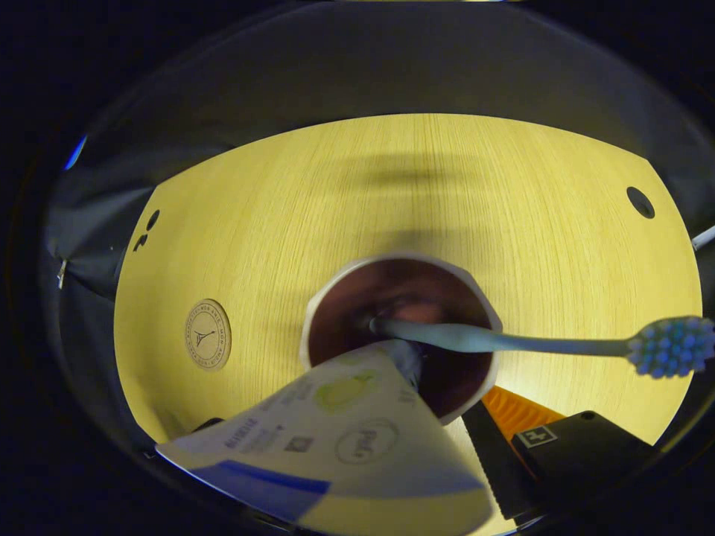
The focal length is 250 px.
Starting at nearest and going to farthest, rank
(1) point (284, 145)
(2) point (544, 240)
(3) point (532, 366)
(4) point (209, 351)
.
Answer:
(3) point (532, 366), (2) point (544, 240), (4) point (209, 351), (1) point (284, 145)

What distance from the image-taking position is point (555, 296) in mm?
145

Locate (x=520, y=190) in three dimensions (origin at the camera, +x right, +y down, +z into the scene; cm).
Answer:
(15.6, -8.9, 18.4)

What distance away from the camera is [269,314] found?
0.700ft

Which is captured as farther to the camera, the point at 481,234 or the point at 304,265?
the point at 304,265

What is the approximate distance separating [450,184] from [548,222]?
0.341ft

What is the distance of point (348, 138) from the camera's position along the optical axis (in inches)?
10.73

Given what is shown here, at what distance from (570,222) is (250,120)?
1.442ft

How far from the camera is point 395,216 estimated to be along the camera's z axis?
0.212m

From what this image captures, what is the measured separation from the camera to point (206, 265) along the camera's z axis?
10.36 inches

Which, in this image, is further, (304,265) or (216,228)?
(216,228)

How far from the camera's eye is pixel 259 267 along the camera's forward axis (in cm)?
23.5

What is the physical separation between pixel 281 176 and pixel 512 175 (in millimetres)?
269

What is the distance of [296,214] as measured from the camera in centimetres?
24.5

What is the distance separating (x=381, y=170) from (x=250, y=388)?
0.287 metres

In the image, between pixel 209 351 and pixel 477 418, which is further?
pixel 209 351

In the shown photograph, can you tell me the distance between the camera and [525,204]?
0.587 feet

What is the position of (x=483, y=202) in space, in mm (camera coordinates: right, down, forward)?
(113, -70, 192)

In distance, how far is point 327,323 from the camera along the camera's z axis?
4.04 inches

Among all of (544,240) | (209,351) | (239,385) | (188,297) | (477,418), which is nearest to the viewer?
(477,418)

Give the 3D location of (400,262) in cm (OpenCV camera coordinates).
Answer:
(1.8, -0.3, 9.9)

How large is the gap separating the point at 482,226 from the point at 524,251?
0.148 ft

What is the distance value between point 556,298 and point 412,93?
0.976 ft
